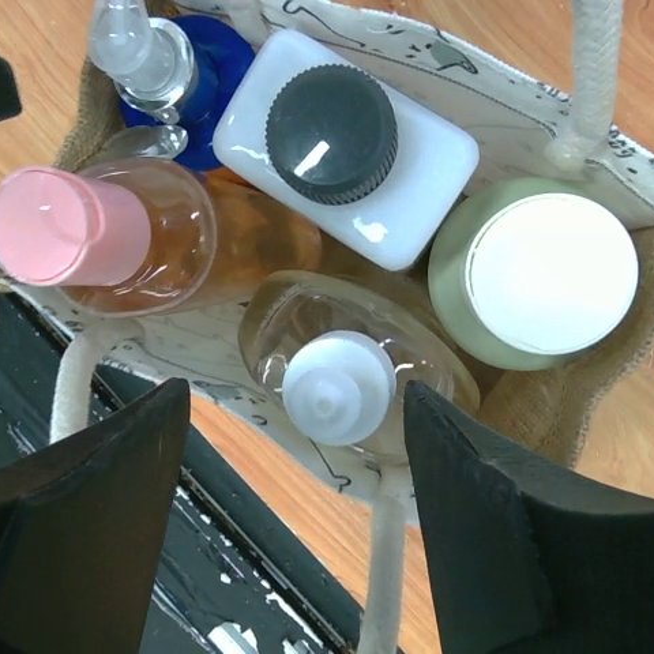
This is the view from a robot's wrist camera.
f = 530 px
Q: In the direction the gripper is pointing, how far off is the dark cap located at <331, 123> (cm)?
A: 5
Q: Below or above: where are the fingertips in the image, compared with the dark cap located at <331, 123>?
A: below
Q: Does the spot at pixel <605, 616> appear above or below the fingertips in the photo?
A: below
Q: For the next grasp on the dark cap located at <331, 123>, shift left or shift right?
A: right
